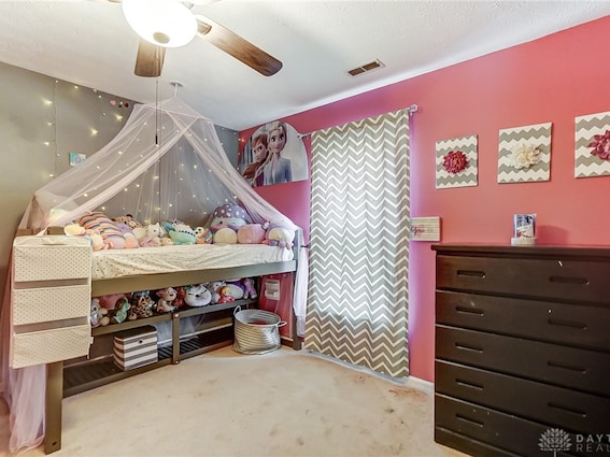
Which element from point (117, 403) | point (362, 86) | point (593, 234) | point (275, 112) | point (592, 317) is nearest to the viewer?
point (592, 317)

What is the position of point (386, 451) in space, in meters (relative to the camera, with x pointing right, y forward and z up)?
(0.46, 1.72, -1.24)

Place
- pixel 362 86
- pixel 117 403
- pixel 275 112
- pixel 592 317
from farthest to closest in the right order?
pixel 275 112
pixel 362 86
pixel 117 403
pixel 592 317

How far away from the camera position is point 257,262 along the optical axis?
10.1ft

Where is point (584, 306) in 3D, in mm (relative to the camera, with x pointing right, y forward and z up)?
(1321, 1429, -371)

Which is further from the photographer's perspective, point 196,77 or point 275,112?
point 275,112

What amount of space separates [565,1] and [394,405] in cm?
265

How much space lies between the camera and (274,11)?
1.79m

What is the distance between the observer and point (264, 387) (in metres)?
2.44

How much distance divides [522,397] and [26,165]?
3717mm

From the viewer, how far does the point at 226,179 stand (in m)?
3.01

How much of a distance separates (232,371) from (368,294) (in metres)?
1.36

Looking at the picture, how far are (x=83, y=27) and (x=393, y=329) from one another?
300cm

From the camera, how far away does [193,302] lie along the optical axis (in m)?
3.06

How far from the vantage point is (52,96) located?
265cm

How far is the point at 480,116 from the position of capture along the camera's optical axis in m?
2.20

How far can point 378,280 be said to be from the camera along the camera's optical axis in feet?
8.65

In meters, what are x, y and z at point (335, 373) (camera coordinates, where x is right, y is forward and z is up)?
(0.26, 2.68, -1.25)

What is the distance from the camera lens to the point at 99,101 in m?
2.90

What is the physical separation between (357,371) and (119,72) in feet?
10.4

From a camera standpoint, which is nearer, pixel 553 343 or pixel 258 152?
pixel 553 343

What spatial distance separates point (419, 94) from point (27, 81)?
10.2 ft

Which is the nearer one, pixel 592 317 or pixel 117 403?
pixel 592 317
